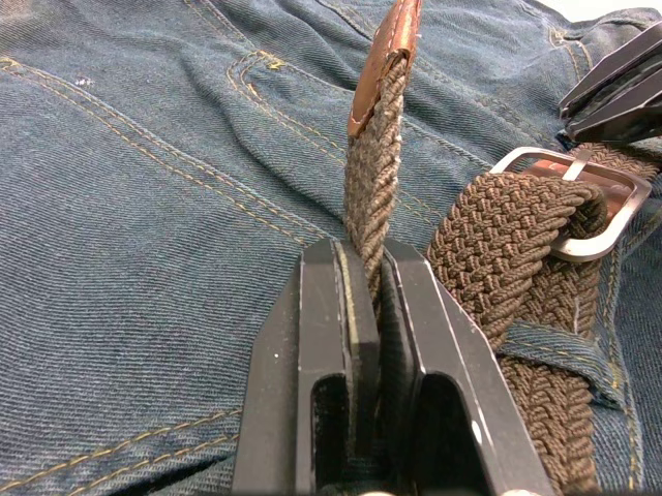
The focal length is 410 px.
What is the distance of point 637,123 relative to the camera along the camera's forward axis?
0.129m

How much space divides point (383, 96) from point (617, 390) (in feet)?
0.299

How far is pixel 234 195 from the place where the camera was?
0.140m

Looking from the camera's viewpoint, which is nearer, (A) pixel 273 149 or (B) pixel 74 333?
(B) pixel 74 333

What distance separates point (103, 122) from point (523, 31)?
0.849ft

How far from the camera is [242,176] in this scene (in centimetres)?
14.9

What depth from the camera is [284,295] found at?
6.9cm

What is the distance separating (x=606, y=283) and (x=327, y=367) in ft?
0.376

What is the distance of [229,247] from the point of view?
126 millimetres

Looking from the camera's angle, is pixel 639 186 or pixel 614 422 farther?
pixel 639 186

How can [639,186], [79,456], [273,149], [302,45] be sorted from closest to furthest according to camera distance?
1. [79,456]
2. [639,186]
3. [273,149]
4. [302,45]

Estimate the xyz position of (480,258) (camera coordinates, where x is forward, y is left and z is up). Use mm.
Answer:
(96, -37, -4)

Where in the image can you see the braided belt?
(517, 243)

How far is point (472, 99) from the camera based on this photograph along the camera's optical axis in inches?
7.74

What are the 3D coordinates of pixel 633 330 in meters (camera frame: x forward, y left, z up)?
(0.121, -0.093, -0.026)

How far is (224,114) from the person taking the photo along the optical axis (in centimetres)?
16.9

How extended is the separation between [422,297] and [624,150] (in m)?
0.125

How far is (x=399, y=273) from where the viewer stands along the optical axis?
72 mm
